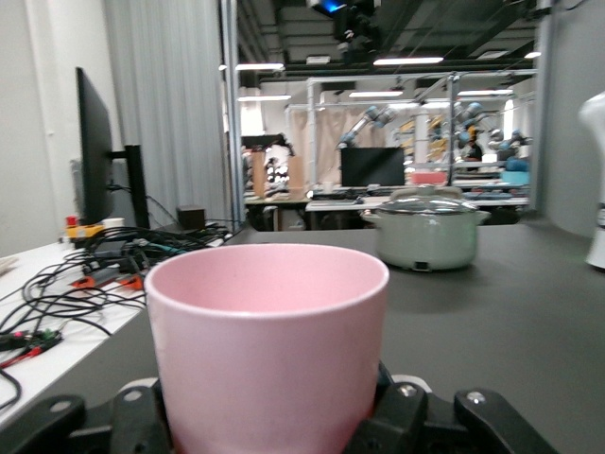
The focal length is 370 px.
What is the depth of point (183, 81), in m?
2.470
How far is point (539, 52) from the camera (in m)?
1.321
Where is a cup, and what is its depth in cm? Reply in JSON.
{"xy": [268, 331], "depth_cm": 7.6}
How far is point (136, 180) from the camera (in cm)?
102.2
